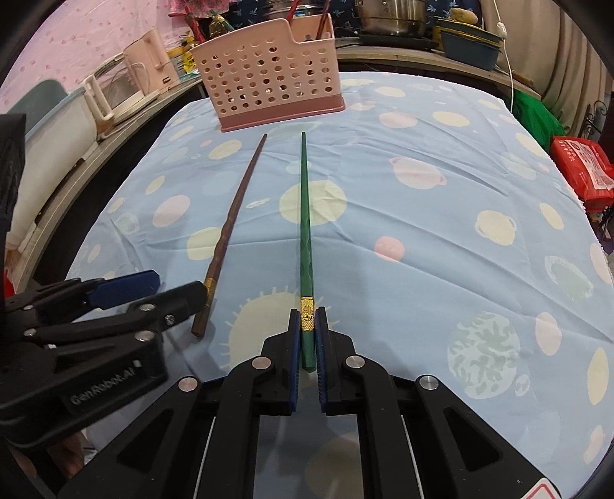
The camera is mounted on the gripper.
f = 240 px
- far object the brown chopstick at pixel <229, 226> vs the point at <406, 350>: brown chopstick at pixel <229, 226>
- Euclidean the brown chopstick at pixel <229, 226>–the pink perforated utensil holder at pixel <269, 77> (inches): 8.2
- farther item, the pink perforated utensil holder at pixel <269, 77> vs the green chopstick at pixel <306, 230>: pink perforated utensil holder
